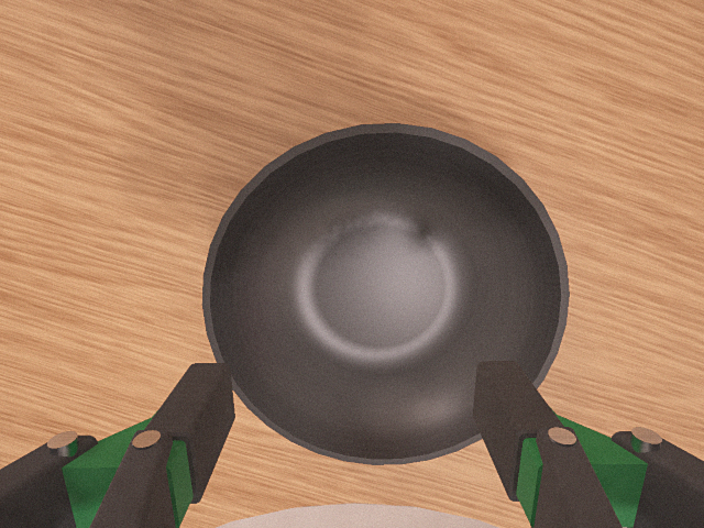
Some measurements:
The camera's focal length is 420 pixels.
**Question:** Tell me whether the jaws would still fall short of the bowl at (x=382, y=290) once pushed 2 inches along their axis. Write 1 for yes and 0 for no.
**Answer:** 1

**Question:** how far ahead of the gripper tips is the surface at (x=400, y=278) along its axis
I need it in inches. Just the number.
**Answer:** 3.2

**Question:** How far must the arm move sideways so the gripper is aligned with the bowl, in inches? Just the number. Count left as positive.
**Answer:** -0.5

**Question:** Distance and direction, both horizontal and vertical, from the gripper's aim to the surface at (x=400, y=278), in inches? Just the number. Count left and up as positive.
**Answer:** (-0.8, +0.1)

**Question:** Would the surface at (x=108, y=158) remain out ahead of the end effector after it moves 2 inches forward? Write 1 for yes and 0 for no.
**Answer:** 1

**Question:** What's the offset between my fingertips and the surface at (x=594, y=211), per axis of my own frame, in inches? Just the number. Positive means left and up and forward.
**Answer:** (-4.0, +1.3, +3.2)

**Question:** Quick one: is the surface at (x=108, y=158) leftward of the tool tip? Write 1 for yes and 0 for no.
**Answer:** 1

